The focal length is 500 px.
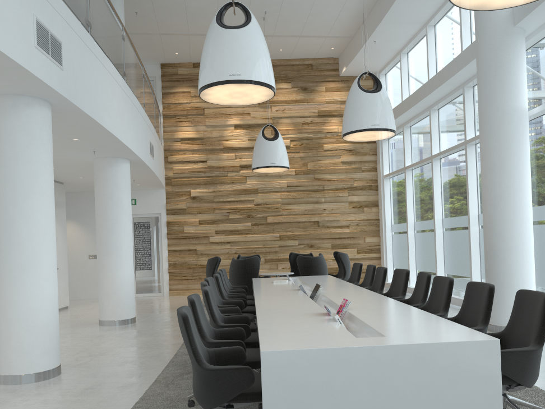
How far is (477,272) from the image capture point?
9314mm

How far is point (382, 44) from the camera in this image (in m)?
12.5

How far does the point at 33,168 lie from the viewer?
5450 millimetres

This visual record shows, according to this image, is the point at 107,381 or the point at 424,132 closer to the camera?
the point at 107,381

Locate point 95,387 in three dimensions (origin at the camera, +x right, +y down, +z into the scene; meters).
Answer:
(-1.81, 1.86, 4.95)

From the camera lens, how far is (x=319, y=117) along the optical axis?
14608mm

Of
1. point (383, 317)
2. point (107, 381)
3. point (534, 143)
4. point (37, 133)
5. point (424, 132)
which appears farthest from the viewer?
point (424, 132)

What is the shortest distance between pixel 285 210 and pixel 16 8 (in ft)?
33.8

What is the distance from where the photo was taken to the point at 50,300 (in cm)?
547

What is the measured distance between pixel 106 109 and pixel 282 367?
5.36 meters

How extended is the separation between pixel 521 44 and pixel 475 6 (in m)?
4.00

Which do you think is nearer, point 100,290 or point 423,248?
point 100,290

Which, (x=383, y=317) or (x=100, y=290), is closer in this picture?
(x=383, y=317)

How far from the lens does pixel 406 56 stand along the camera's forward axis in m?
12.9

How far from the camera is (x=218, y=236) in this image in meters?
14.3

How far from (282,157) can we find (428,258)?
419 cm

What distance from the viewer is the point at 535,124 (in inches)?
298

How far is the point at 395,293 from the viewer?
679cm

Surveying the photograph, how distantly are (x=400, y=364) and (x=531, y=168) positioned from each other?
586 cm

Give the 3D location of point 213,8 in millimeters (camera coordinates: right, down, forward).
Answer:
(-1309, -4371, 11461)

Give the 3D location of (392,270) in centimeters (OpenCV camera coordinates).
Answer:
(339, 187, 1398)

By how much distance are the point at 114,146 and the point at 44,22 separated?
3.25 m

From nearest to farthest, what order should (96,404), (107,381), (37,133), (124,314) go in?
(96,404), (107,381), (37,133), (124,314)
